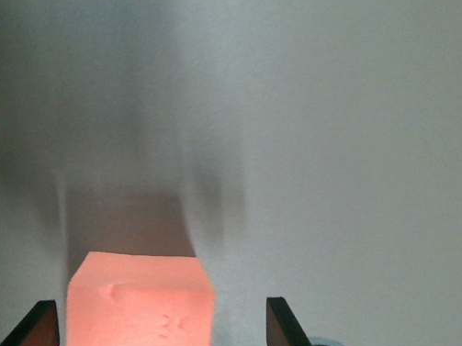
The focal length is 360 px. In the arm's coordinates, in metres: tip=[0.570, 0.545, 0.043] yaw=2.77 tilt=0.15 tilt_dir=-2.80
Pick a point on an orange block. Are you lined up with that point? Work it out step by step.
Orange block: pixel (140, 309)
Spot straight below the gripper: (163, 312)
Error right in the picture ≈ -0.010 m
Error up in the picture ≈ 0.007 m
Picture right, in the arm's axes = (cos(yaw), sin(yaw)) = (cos(2.77), sin(2.77)) = (-0.932, 0.363)
Picture up, in the arm's axes = (-sin(yaw), cos(yaw)) = (-0.363, -0.932)
Move = error right * picture right + error up * picture up = -0.010 * (-0.932, 0.363) + 0.007 * (-0.363, -0.932) = (0.007, -0.010) m
Target = tip + move = (0.570, 0.545) + (0.007, -0.010) = (0.577, 0.535) m
Length of the move = sqrt(0.007^2 + (-0.010)^2) = 0.012 m
Lined up (within 0.02 m)? 0.012 < 0.02, so yes
